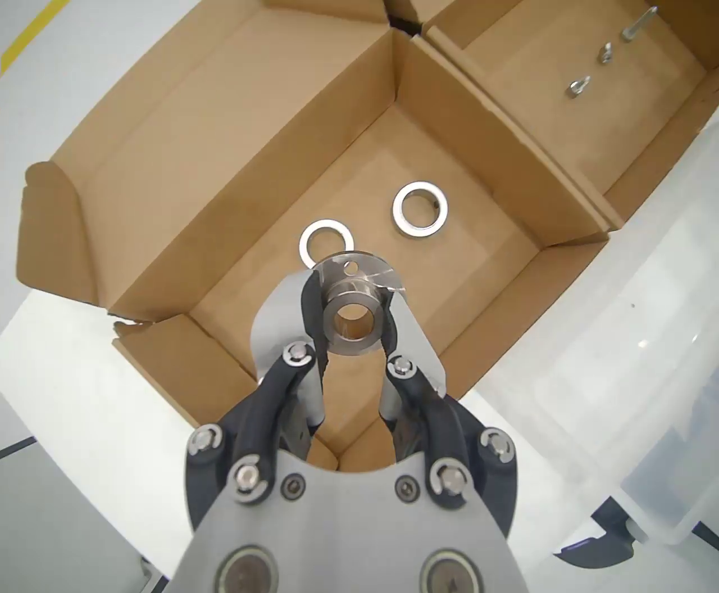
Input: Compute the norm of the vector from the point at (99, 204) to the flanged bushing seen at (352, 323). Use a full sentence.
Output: Between the point at (99, 204) and the flanged bushing seen at (352, 323), the distance is 30.0 cm.
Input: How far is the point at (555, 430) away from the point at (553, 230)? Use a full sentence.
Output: The straight-line distance between the point at (555, 430) and the point at (553, 230) is 19.7 cm.
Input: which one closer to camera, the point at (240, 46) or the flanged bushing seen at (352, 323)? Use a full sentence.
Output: Depth-wise, of the point at (240, 46) and the flanged bushing seen at (352, 323), the nearer is the flanged bushing seen at (352, 323).
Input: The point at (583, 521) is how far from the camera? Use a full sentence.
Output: The point at (583, 521) has a depth from the camera of 26.1 cm.
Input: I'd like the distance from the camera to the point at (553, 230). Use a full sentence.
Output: The camera is separated from the point at (553, 230) by 22.5 cm.
